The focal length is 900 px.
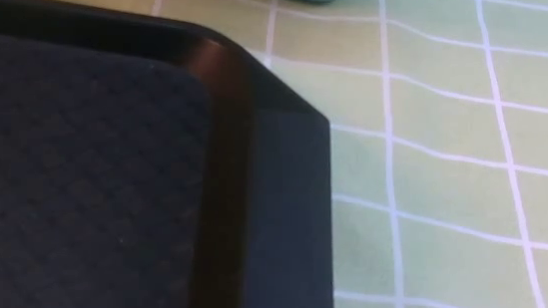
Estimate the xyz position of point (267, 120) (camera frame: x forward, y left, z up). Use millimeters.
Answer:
(277, 2, 10)

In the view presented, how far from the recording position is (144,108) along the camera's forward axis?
0.987 ft

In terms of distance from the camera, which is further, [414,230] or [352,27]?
[352,27]

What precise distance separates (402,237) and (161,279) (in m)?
0.080

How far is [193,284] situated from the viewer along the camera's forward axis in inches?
9.77

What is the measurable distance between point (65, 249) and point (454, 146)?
145 millimetres

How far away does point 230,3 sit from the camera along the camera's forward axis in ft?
1.193

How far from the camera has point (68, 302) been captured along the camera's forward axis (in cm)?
23.7

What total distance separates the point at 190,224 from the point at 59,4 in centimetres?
10.2

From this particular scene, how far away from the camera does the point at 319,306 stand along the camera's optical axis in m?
0.225

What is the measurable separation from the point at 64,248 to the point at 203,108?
78 mm

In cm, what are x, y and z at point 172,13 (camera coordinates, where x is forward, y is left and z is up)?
(35.0, 3.9, 5.4)

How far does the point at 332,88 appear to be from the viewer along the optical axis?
1.099 ft

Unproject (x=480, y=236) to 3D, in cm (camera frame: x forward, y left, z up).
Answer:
(28.9, -6.6, -2.7)

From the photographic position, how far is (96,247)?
25.2 cm

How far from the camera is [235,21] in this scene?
0.354 metres

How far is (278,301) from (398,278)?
0.189 ft

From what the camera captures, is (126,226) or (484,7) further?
(484,7)

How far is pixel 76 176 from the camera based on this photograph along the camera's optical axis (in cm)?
27.2

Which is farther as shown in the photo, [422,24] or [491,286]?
[422,24]

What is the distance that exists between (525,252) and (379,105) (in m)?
0.078
